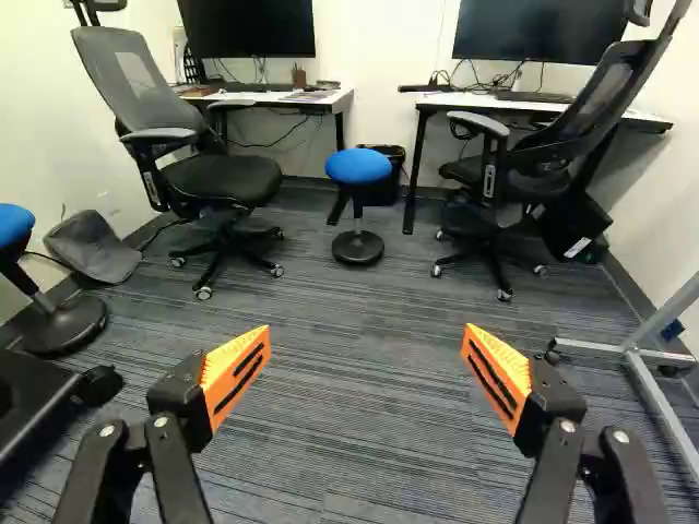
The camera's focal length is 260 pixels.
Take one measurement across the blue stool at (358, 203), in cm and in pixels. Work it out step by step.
Actual size ≈ 59.8 cm
Edge pixels: (358, 149), (358, 264)
Size in pixels = 264 − 149 = 115 px
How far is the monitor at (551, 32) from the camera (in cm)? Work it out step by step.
Actual size ≈ 84.2 cm
Edge pixels: (457, 32), (623, 32)
Size in pixels = 623 − 457 = 166 px
Distance from the camera = focal length × actual size / size in pixels = 260 × 84.2 / 166 = 131.9 cm
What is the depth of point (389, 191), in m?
2.009
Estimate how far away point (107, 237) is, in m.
1.443
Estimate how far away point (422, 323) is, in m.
1.238
